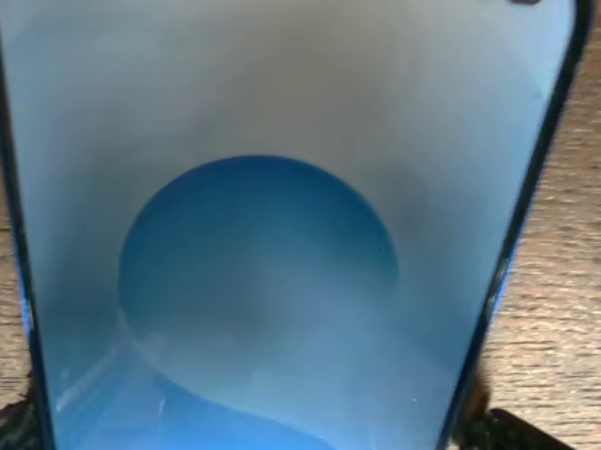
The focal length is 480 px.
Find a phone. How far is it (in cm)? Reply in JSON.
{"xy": [274, 153], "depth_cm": 6.9}
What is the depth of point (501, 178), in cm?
7.4
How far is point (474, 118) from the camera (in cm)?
6.8
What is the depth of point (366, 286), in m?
0.08
